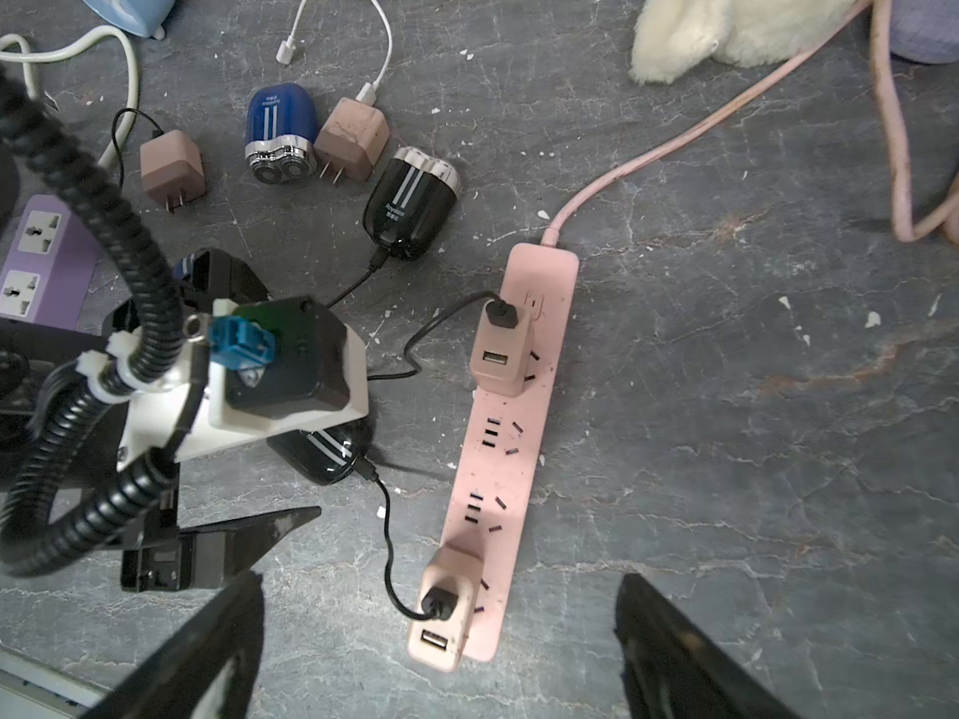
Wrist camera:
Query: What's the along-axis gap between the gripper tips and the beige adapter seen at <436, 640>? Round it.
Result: Around 2 inches
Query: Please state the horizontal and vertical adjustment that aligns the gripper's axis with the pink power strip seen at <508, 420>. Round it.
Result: 1 inch to the right; 2 inches down
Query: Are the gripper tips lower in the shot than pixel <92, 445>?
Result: Yes
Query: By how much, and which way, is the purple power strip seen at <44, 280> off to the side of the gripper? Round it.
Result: 12 inches to the left
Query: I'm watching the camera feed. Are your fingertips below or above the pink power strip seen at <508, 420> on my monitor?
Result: Below
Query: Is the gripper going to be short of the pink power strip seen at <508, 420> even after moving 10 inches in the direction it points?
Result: No
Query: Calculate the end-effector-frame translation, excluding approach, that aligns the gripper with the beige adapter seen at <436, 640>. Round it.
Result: 0 inches to the left; 4 inches down
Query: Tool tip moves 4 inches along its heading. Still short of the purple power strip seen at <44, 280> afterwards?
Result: Yes
